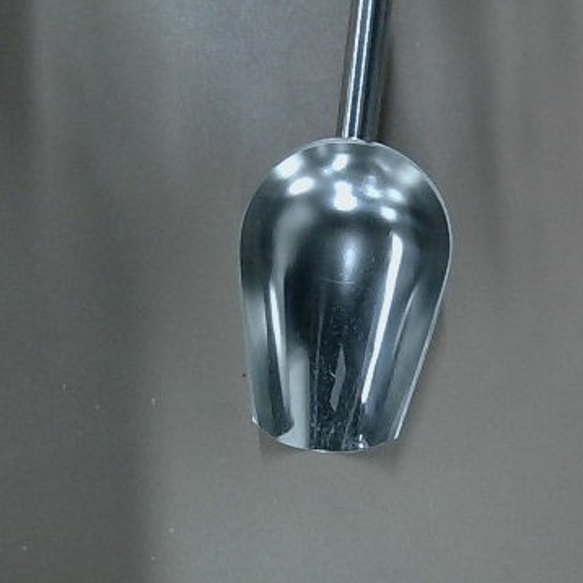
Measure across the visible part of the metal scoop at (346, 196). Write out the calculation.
Physical size ~ 18.2 cm
Edges: (346, 56), (346, 450)
Size in pixels = 450 - 56 = 394 px
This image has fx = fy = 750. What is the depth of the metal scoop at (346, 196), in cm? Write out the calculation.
Distance from the camera = focal length * physical size / size in pixels = 750 * 18.2 / 394 = 34.6 cm
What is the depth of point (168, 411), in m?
0.37
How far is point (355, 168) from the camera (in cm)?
33.5
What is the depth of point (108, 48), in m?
0.37
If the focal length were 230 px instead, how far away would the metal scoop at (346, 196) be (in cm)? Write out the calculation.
Distance from the camera = focal length * physical size / size in pixels = 230 * 18.2 / 394 = 10.6 cm
